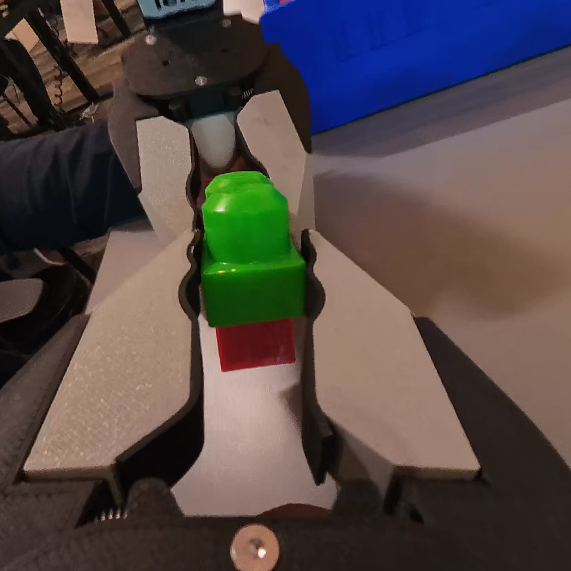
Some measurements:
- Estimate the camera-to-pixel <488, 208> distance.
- Approx. 23.4 cm.
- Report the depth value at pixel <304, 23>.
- Approx. 25.4 cm.
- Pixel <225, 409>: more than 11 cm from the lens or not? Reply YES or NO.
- YES.
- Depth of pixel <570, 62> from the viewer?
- Approx. 28.3 cm.
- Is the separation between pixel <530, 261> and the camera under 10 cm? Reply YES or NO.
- NO.
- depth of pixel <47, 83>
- Approx. 337.8 cm.
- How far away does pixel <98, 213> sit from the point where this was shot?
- Approx. 34.9 cm.
